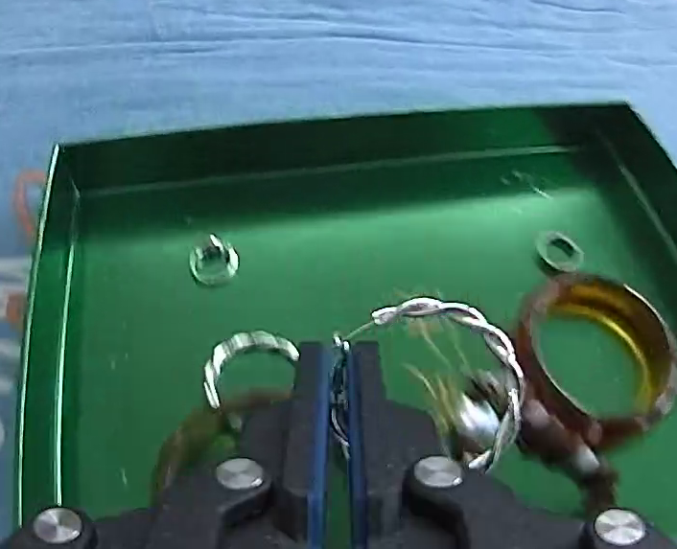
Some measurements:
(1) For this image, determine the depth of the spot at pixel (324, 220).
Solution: around 26.6 centimetres
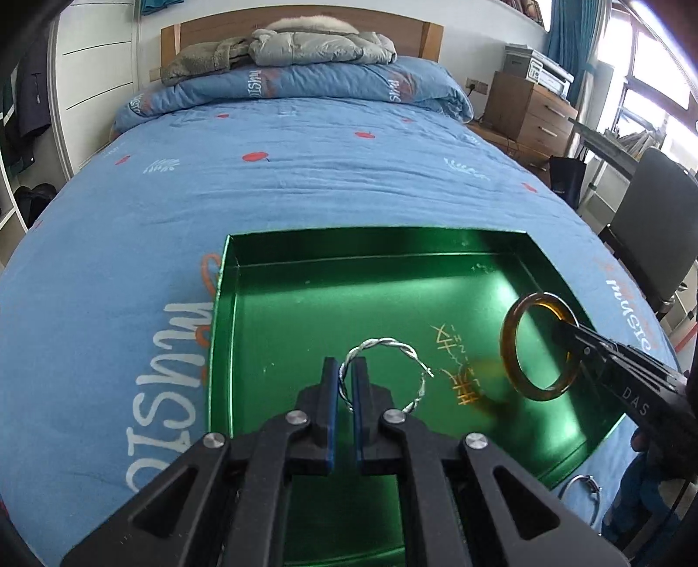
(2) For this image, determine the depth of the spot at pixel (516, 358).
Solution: around 13.8 centimetres
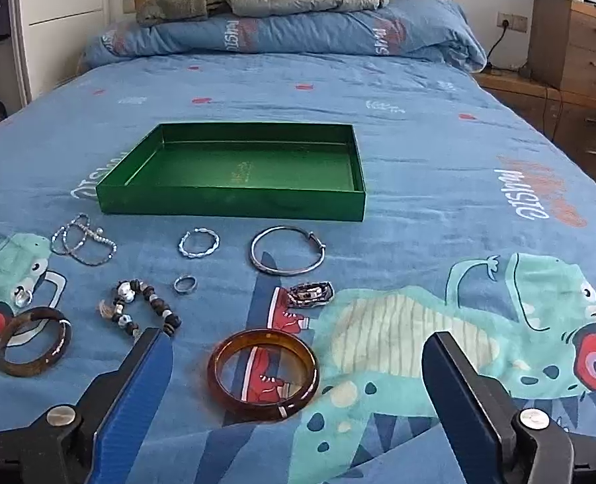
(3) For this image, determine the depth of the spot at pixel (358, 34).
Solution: around 131.9 centimetres
